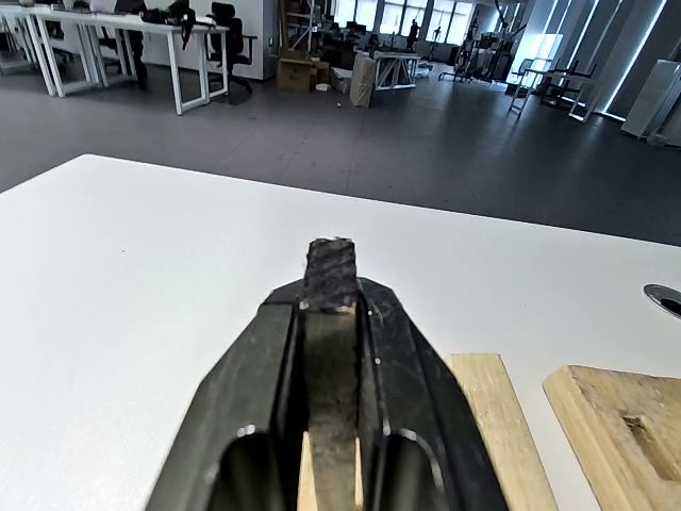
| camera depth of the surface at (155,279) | 9.4 inches. |
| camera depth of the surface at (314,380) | 2.9 inches. |
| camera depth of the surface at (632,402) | 6.8 inches. |
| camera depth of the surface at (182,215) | 12.1 inches. |
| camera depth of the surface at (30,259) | 9.5 inches. |
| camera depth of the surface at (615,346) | 9.2 inches. |
